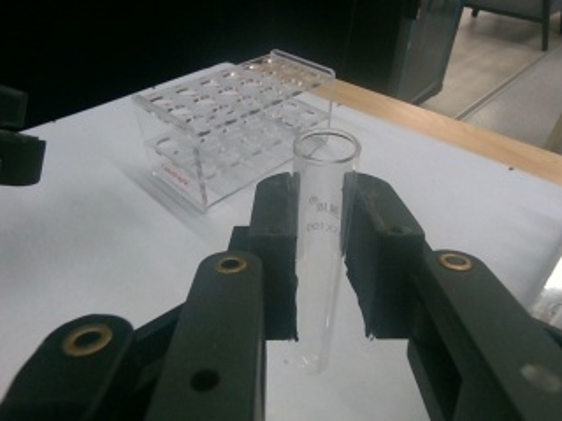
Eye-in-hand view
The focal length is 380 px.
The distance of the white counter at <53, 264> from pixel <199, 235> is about 10 cm.
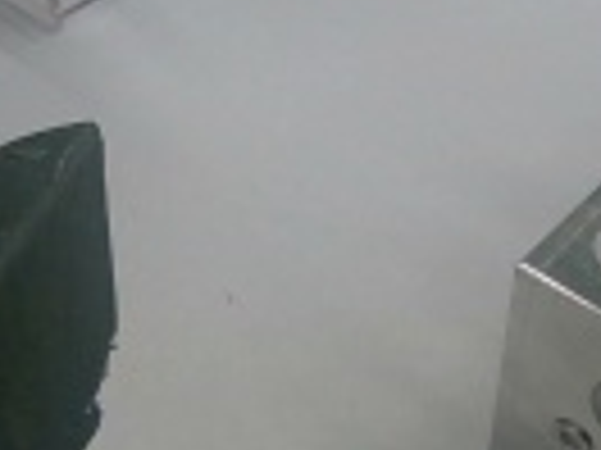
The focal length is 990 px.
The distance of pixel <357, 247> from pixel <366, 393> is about 5 cm.
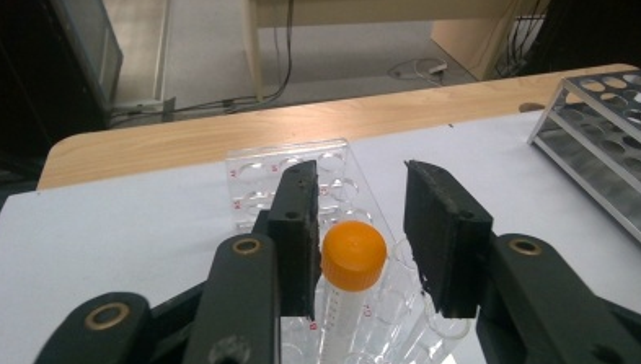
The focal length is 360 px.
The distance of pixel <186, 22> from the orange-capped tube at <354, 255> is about 256 cm.
